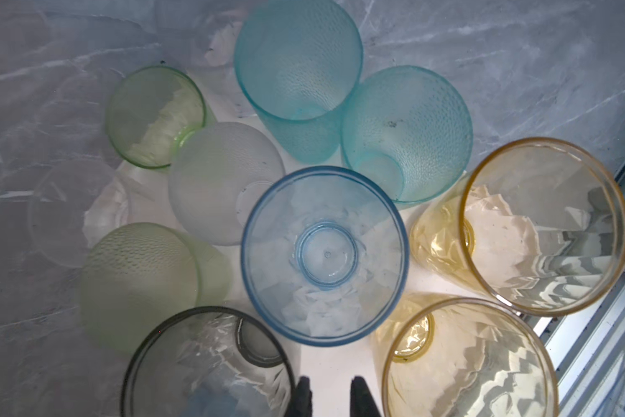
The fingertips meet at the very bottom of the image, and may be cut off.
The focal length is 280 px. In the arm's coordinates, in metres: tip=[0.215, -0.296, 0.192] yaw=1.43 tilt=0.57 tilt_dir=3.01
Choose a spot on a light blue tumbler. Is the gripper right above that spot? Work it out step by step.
Light blue tumbler: pixel (298, 44)
Where the gripper would land: (330, 309)
Gap right in the picture ≈ -0.019 m
Gap up in the picture ≈ 0.168 m
Picture right, in the arm's axes = (cos(yaw), sin(yaw)) = (cos(1.43), sin(1.43)) = (0.140, 0.990)
Picture up, in the arm's axes = (-sin(yaw), cos(yaw)) = (-0.990, 0.140)
Move = gap right × picture right + gap up × picture up = -0.019 × (0.140, 0.990) + 0.168 × (-0.990, 0.140) = (-0.169, 0.005) m
Target = tip + move = (0.215, -0.296) + (-0.169, 0.005) = (0.046, -0.291) m
Distance to move = √((-0.169)² + 0.005²) = 0.169 m
Lined up (within 0.02 m)? 0.169 ≥ 0.02, so no
